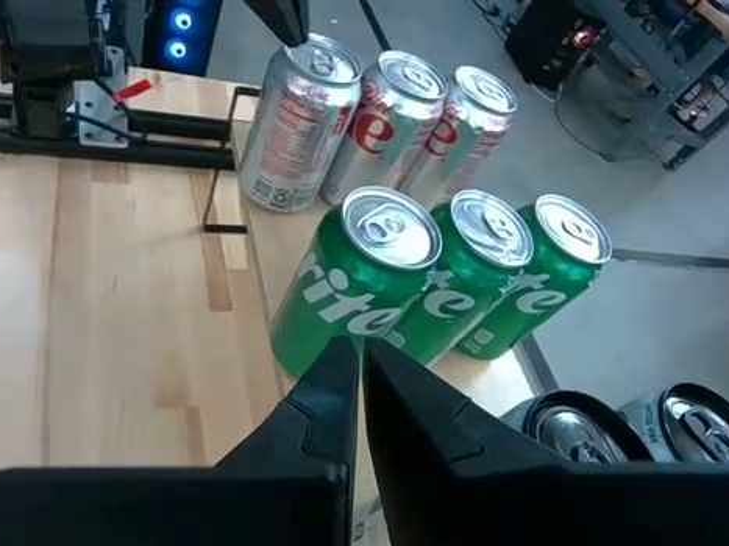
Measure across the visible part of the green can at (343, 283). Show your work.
Real size ≈ 5.8 cm
Endpoints: (302, 262), (401, 312)
Apparent size = √((401 − 302)² + (312 − 262)²) = 111 px
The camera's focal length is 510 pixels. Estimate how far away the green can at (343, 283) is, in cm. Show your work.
Distance = focal length × real size / apparent size = 510 × 5.8 / 111 = 26.6 cm
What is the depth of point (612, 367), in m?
1.857
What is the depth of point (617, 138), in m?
2.987
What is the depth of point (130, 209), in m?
0.544
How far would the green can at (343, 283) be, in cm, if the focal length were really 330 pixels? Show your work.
Distance = focal length × real size / apparent size = 330 × 5.8 / 111 = 17.2 cm
